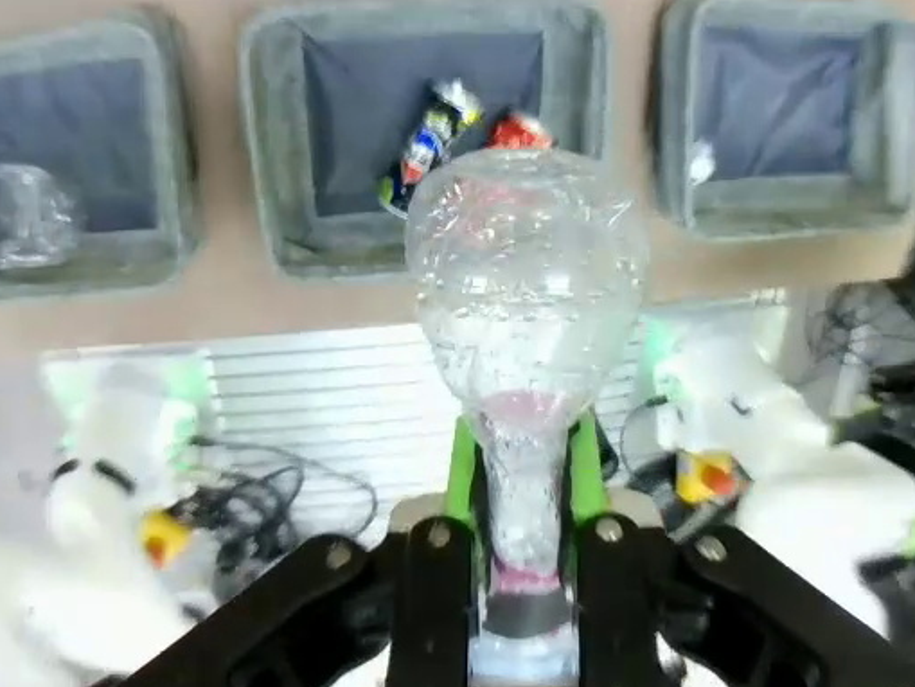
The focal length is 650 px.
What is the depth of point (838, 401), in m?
2.115
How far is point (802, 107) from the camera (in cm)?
61.6
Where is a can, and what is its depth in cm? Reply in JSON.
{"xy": [453, 108], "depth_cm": 51.5}
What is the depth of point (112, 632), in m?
0.476
